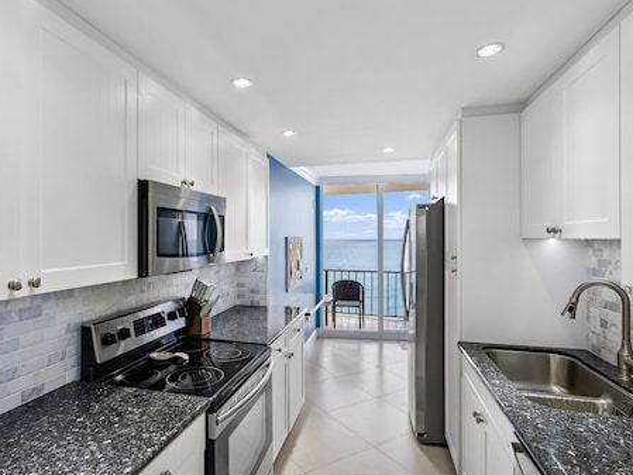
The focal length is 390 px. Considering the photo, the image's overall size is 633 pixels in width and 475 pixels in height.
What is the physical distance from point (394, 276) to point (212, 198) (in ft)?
14.7

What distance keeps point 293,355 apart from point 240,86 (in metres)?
1.95

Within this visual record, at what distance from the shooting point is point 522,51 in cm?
181

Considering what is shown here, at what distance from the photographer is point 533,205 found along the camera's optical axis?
229cm

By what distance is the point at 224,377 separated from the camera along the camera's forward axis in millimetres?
1764

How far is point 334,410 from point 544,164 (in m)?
2.54

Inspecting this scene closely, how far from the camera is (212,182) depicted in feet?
7.86

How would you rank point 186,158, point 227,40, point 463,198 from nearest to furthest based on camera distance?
1. point 227,40
2. point 186,158
3. point 463,198

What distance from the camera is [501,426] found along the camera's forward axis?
5.45 feet

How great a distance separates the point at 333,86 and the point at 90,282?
5.08ft

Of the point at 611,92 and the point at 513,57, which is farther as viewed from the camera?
the point at 513,57

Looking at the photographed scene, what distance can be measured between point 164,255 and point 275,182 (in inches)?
97.4

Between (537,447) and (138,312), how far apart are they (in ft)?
5.82

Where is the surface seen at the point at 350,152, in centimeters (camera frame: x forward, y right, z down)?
(385, 31, -82)

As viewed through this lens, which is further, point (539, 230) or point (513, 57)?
point (539, 230)

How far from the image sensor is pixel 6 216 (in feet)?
3.44

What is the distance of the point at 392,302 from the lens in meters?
6.10

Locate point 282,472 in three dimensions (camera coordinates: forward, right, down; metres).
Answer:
(2.57, -0.23, 1.53)

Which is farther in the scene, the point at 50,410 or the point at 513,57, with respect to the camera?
the point at 513,57

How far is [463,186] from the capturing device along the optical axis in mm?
2510

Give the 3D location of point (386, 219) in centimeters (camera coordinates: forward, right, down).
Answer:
(609, 104, -28)

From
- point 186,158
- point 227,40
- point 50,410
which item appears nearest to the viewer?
point 50,410

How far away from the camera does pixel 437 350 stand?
2887 mm
